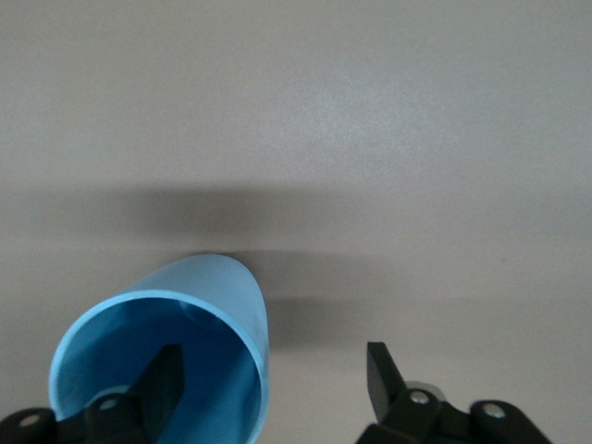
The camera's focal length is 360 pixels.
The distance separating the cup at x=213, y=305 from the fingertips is 5.2 cm.
